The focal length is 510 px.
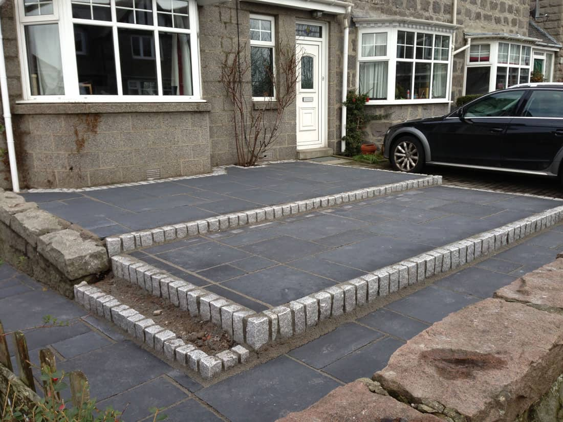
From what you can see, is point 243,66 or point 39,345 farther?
point 243,66

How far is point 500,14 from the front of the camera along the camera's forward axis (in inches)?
667

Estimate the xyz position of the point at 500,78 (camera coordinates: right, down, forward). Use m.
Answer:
(6.90, -4.18, 16.02)

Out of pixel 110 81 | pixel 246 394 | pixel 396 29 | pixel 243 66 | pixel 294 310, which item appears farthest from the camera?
pixel 396 29

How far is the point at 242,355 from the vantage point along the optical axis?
3258 millimetres

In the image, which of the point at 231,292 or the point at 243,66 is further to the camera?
the point at 243,66

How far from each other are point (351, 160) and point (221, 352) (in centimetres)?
902

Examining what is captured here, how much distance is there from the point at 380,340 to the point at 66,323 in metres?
2.40

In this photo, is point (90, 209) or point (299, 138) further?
point (299, 138)

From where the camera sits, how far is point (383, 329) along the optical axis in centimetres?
365

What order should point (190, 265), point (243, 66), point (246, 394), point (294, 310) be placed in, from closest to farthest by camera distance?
point (246, 394) → point (294, 310) → point (190, 265) → point (243, 66)

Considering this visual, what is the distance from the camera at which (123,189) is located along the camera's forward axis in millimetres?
7832

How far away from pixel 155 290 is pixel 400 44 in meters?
10.8

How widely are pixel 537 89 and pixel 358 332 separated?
6.91 metres

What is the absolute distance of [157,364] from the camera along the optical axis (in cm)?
334

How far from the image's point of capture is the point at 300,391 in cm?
291

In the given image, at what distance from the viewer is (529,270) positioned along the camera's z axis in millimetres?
4754

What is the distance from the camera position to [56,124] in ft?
25.1

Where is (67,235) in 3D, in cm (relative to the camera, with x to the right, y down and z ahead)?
(-219, 25, 519)

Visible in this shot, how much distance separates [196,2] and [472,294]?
7157 mm

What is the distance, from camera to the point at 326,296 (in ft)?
12.3

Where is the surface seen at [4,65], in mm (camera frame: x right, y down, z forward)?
(-4045, -2121, 7406)

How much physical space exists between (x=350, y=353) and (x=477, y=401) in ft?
4.55
